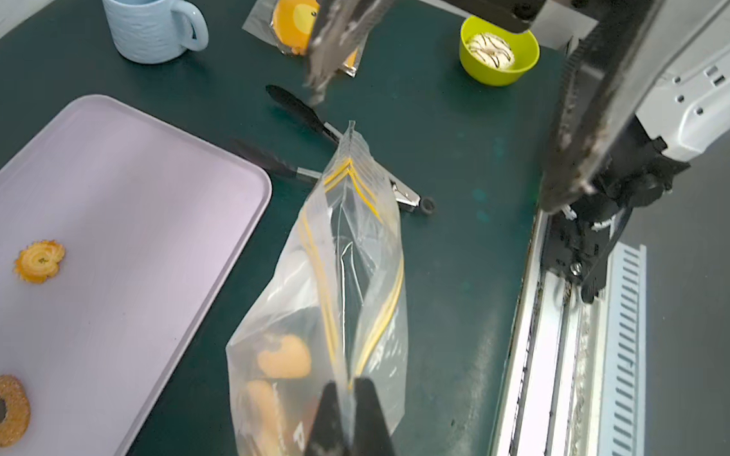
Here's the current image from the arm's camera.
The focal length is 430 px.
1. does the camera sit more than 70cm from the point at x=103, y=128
no
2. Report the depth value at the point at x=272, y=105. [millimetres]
541mm
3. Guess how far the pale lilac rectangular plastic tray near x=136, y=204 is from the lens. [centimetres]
45.8cm
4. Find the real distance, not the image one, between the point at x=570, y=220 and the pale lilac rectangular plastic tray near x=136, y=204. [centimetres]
49.5cm
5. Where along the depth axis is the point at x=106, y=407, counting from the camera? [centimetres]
38.3cm
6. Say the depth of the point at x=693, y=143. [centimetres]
40.6cm
